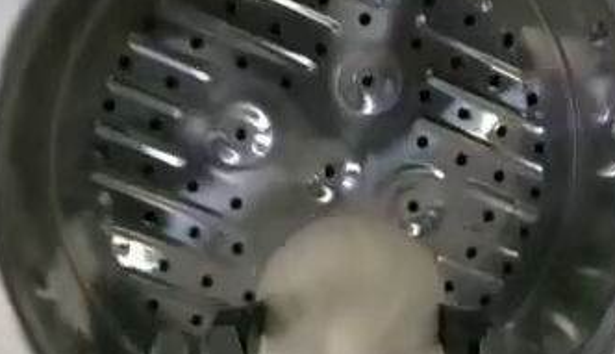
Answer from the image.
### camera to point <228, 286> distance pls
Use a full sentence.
The estimated depth of point <228, 286> from the camera is 33.1cm.

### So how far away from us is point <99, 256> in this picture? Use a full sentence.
Point <99, 256> lies at roughly 31.3cm from the camera.

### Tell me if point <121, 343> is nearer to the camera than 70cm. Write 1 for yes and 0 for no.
1

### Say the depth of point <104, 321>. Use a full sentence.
The camera sees point <104, 321> at a depth of 30.6cm.

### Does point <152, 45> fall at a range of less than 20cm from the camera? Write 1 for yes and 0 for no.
0

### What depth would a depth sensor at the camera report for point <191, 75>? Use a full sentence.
The camera is separated from point <191, 75> by 30.9cm.

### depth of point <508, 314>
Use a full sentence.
Looking through the camera, point <508, 314> is about 34.6cm away.

